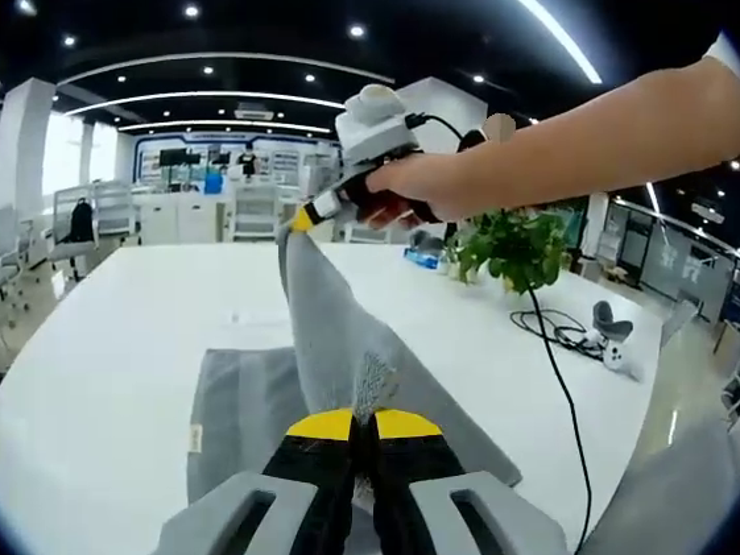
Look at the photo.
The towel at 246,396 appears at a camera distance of 31.5 cm.
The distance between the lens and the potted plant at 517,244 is 69.4 cm.
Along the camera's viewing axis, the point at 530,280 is 66.9 cm out.
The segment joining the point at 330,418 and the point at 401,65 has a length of 416.7 cm.
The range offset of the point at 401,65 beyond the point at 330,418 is 290.1 cm.
